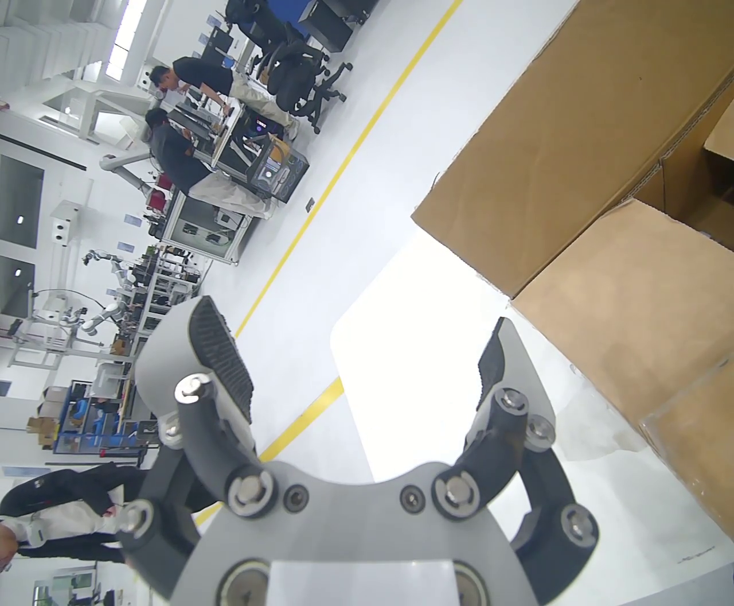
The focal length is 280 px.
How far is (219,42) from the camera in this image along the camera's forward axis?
3543mm

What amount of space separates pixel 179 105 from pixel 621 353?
355.8 centimetres

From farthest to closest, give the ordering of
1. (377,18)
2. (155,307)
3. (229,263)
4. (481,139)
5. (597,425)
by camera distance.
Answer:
(155,307) → (229,263) → (377,18) → (597,425) → (481,139)

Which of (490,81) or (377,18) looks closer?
(490,81)

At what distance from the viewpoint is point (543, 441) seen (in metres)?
0.078

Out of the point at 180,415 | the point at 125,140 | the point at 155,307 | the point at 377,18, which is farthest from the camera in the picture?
the point at 125,140

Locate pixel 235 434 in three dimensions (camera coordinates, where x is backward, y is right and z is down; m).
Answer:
(-0.079, -0.036, 0.038)

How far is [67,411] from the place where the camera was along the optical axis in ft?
14.456

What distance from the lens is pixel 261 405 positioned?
2.136 meters

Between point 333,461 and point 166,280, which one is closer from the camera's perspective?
point 333,461

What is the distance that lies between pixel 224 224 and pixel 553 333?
3403 millimetres

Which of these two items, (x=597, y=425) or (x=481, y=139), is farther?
(x=597, y=425)

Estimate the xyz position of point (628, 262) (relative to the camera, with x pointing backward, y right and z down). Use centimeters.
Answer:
(-18.6, 19.7, -3.1)

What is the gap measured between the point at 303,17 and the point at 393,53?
1.375 meters

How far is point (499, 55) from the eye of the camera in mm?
1250

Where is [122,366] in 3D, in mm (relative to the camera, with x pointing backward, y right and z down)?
(-4602, -4110, 1078)

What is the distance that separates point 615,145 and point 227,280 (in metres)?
3.866

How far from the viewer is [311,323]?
1.885 metres

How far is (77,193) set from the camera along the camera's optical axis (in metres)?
4.823

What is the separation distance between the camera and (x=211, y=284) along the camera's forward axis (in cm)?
412.8

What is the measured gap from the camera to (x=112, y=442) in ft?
14.718

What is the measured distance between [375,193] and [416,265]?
1320mm

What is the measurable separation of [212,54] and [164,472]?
5380 mm
